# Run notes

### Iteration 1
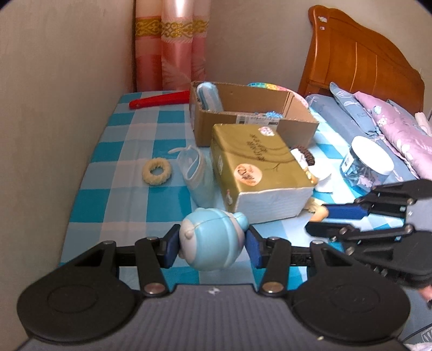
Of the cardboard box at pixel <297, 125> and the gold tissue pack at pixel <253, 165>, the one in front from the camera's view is the gold tissue pack.
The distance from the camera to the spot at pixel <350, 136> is 754 millimeters.
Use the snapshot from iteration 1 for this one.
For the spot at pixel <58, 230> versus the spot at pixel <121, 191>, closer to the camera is the spot at pixel <58, 230>.

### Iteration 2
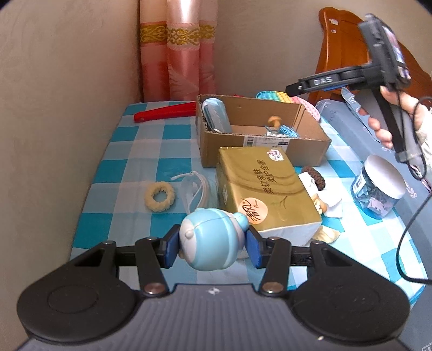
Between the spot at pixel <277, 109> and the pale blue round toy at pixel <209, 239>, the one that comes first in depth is the pale blue round toy at pixel <209, 239>.
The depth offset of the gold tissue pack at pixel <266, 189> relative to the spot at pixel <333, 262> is 139 millimeters.
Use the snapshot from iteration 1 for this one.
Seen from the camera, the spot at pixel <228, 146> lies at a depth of 240 millimeters.
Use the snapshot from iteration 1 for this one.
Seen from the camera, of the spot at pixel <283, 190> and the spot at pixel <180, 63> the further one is the spot at pixel <180, 63>.

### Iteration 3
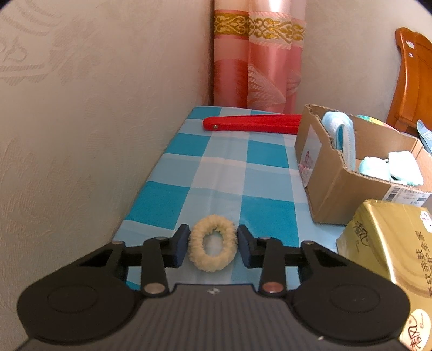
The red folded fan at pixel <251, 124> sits 305 millimeters from the camera.
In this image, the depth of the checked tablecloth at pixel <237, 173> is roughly 232 millimeters.
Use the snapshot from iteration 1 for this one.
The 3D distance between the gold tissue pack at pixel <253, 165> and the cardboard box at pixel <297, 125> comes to 168 millimeters.
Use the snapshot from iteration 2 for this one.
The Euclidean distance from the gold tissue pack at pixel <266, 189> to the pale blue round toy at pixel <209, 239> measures 119 millimeters.

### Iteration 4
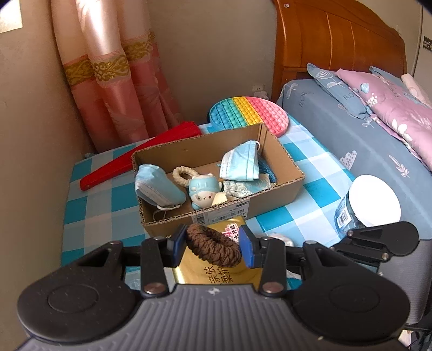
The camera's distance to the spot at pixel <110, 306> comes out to 47 millimeters.
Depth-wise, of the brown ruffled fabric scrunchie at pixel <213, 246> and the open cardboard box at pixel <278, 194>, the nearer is the brown ruffled fabric scrunchie.
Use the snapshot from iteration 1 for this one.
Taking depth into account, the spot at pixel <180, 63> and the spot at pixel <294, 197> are 498 millimeters apart.
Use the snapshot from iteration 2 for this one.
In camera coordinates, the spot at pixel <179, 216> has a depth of 257 millimeters.
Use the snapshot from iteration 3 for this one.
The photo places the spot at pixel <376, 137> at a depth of 221 millimeters.
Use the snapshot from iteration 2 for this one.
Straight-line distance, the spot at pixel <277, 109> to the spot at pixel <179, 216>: 302 millimeters.
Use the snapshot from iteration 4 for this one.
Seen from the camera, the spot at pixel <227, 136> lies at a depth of 337 millimeters.
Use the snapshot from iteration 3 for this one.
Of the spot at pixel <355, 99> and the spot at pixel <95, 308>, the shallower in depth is the spot at pixel <95, 308>.
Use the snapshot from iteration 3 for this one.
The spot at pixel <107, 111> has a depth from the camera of 137 millimeters.
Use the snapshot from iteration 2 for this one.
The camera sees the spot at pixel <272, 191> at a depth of 214 millimeters.
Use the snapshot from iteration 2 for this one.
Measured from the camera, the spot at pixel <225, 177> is 235 millimeters away.
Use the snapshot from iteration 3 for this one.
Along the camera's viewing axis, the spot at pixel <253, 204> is 196 millimeters out.
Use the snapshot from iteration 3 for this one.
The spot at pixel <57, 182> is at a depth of 97 millimeters.
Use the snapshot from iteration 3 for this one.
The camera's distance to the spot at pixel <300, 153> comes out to 239 millimeters.
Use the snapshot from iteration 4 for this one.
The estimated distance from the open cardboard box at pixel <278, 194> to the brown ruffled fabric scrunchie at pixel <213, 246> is 173 millimeters.
